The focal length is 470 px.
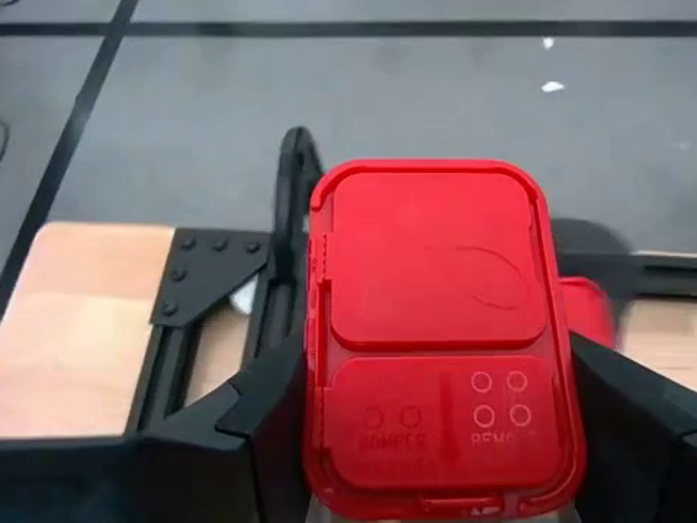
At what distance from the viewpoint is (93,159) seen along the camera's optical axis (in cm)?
148.0

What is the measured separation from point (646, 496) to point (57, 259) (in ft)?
1.15

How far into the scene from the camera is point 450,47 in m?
1.44

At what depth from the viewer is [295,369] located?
8.1 cm

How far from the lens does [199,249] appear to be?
281mm

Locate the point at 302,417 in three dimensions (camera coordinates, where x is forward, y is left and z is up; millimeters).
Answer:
(83, 8, -27)

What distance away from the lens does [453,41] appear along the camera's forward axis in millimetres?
1445

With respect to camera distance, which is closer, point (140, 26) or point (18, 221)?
point (18, 221)

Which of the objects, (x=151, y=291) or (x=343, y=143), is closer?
(x=151, y=291)

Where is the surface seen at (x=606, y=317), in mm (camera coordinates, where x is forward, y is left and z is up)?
(165, -94, -20)

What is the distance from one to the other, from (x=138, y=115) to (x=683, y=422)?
1.69 metres

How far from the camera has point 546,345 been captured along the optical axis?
83 mm

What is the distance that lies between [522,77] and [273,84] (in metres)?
0.75

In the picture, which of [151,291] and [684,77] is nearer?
[151,291]

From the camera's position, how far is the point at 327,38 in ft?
5.02

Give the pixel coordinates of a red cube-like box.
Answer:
(437, 320)

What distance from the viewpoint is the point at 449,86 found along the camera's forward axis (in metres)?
1.38

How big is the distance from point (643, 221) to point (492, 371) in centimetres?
126.3
